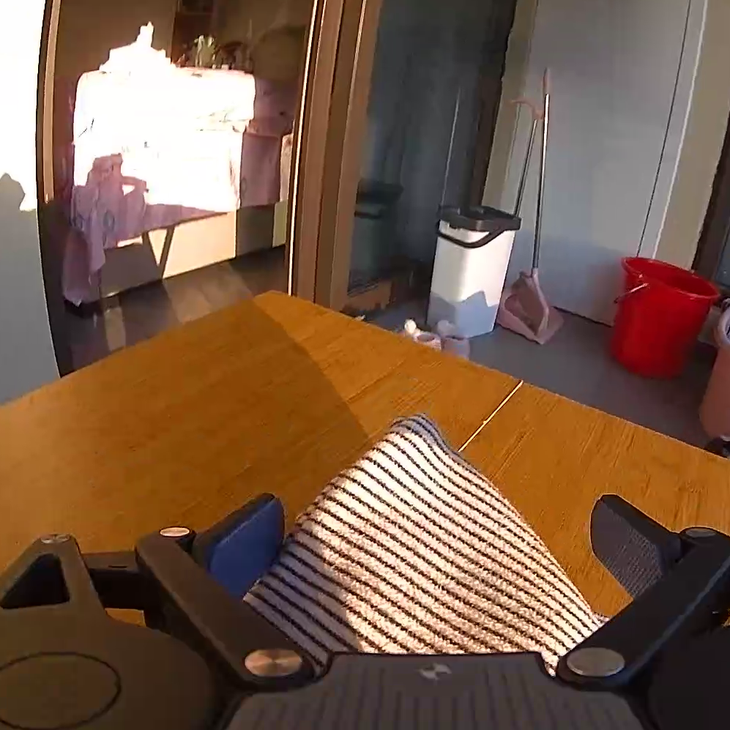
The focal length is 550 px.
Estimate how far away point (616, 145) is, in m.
1.744
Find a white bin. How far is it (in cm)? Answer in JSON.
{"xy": [474, 239], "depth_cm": 155.7}
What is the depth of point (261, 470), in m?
0.315
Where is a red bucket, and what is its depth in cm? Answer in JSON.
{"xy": [662, 311], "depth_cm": 157.1}
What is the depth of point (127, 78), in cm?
114.3
